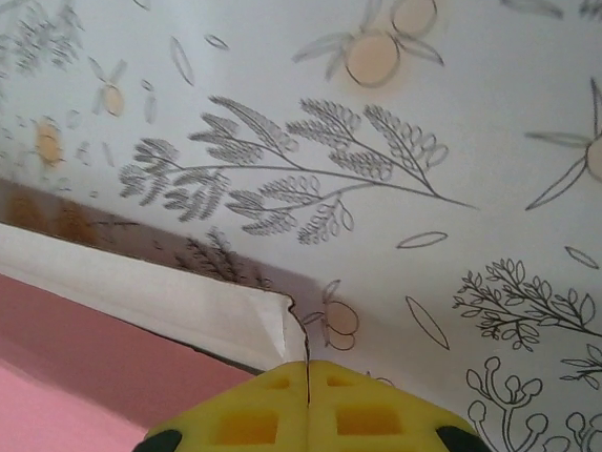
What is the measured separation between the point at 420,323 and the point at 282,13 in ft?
0.249

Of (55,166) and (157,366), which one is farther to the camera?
(55,166)

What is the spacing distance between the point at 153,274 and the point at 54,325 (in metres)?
0.040

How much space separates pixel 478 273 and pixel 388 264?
19 millimetres

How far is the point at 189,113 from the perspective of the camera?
0.114 m

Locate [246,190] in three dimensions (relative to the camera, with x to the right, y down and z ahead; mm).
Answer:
(-15, -9, 109)

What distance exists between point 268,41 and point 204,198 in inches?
1.85

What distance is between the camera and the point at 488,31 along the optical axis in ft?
0.232

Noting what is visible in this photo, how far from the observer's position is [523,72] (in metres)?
0.069

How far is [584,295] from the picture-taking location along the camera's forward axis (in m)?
0.072

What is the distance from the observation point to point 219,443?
0.064 metres

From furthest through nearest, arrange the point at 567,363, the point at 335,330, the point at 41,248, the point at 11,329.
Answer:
the point at 41,248 → the point at 11,329 → the point at 335,330 → the point at 567,363

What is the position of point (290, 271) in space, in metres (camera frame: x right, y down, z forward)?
(-0.003, 0.012, 0.108)

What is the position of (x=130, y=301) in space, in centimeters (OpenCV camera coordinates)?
(-5.5, 2.4, 13.3)

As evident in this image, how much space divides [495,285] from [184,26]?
9.9 centimetres

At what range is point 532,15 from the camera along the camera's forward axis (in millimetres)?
67

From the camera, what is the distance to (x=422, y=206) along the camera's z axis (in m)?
0.084

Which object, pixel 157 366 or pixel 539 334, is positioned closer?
pixel 539 334

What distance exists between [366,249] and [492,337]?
0.032 m

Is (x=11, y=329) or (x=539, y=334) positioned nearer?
(x=539, y=334)

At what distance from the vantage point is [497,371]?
84mm

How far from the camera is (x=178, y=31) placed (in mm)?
110

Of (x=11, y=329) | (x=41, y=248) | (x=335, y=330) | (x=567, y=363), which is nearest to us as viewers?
(x=567, y=363)
